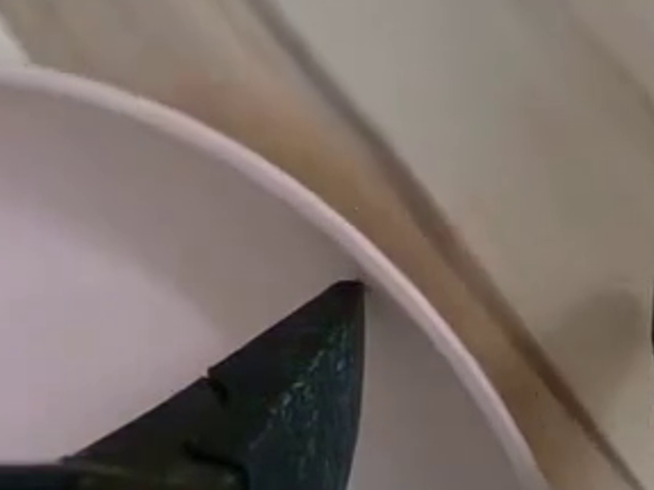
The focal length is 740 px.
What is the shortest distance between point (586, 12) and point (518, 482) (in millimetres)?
77

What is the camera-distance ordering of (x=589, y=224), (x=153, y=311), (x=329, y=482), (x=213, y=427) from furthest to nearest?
1. (x=153, y=311)
2. (x=589, y=224)
3. (x=329, y=482)
4. (x=213, y=427)

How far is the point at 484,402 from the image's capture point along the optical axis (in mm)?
120

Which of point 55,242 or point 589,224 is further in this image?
point 55,242

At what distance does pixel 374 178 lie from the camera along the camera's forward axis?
0.417 feet

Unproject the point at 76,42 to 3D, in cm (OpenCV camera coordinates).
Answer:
(-4.6, -3.8, 14.3)

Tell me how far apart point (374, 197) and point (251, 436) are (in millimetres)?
68

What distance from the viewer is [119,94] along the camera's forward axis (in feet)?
0.421

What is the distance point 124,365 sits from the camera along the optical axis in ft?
0.466

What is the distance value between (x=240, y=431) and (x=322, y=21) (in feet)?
0.266

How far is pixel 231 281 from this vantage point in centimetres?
13.2

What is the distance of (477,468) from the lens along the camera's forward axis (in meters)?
0.123

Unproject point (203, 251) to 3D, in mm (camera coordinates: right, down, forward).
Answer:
(-20, 1, 132)

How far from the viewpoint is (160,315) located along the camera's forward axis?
13.8 cm

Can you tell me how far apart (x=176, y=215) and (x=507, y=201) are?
5.6cm

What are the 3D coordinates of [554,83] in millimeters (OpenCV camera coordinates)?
(37, -26, 114)

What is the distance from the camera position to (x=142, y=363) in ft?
0.462

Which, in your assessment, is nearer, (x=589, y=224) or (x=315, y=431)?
(x=315, y=431)

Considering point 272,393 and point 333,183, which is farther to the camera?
point 333,183

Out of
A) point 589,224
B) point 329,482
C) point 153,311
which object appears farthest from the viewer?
point 153,311

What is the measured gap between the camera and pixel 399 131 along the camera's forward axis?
0.124 metres

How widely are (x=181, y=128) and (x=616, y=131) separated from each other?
2.81 inches

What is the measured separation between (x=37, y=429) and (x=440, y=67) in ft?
0.327
